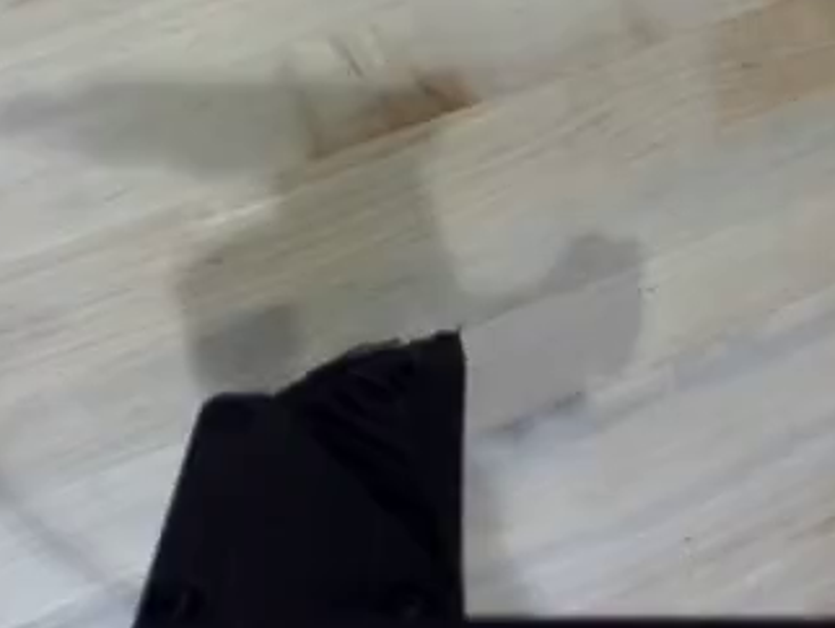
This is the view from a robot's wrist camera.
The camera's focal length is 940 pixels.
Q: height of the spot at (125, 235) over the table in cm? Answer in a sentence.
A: It's 0.0 cm up.
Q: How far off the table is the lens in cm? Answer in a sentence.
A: The camera is at 40.2 cm.
